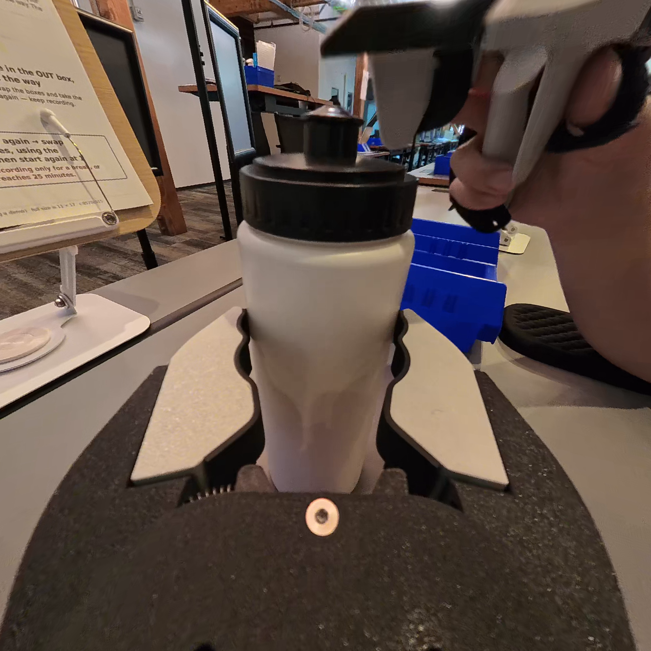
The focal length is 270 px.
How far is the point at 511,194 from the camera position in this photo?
7.02 inches

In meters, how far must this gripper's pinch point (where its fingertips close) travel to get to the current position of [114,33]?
0.954

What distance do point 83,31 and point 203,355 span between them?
38.4cm

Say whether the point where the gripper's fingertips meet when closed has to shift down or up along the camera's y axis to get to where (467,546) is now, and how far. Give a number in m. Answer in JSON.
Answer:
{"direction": "down", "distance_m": 0.045}

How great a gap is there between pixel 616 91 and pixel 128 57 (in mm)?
996

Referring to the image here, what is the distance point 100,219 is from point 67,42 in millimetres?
162

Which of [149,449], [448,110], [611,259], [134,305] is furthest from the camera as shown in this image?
[134,305]

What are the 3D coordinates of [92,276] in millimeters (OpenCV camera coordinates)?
(-1732, -363, 2026)

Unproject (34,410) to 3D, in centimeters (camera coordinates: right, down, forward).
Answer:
(-26.2, 7.6, 24.5)

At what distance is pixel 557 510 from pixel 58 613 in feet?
0.290

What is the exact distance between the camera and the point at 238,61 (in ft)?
2.681

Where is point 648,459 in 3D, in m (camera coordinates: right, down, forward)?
(0.275, 0.114, 0.233)

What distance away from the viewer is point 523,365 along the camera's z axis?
328 mm

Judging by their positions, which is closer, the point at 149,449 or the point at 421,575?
the point at 421,575

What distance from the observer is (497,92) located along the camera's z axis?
139mm

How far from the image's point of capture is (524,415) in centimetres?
26.6

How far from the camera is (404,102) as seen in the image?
15.3 cm

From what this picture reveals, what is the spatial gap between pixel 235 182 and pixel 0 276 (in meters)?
2.334

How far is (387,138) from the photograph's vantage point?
0.164 metres

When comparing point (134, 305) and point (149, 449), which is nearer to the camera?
point (149, 449)

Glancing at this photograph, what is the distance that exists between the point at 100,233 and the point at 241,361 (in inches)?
10.88

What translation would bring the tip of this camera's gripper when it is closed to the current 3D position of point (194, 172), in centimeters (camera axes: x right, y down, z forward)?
(-230.6, -268.0, 465.1)

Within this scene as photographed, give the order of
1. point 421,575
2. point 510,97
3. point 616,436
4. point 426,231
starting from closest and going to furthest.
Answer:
point 421,575, point 510,97, point 616,436, point 426,231

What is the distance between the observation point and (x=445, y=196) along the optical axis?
1.426 meters

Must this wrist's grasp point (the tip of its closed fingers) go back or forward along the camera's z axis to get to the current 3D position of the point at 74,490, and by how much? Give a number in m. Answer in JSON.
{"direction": "back", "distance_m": 0.089}

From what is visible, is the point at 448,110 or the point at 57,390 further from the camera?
the point at 57,390

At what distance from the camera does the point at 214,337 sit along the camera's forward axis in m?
0.102
